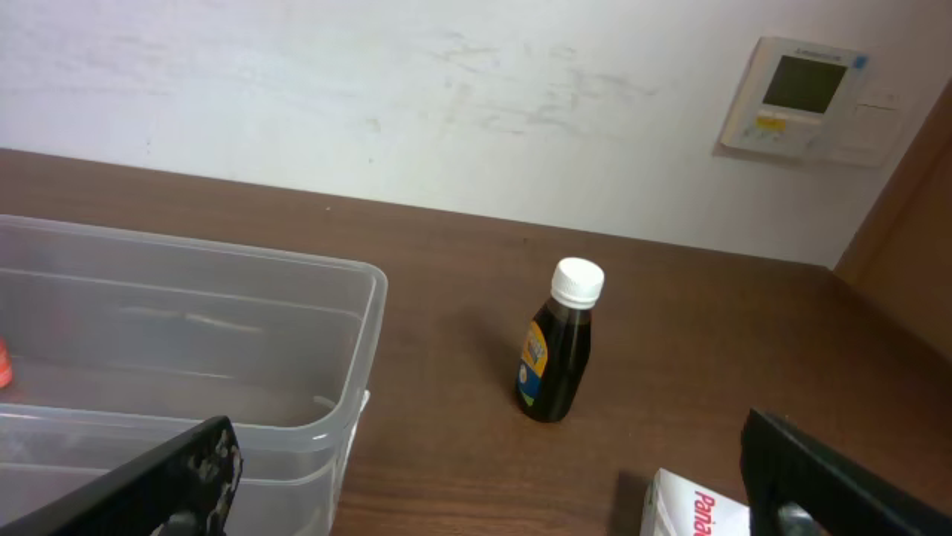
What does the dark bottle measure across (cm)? Something like 3.9 centimetres.
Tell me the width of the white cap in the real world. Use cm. About 2.9 centimetres, judging by the image.
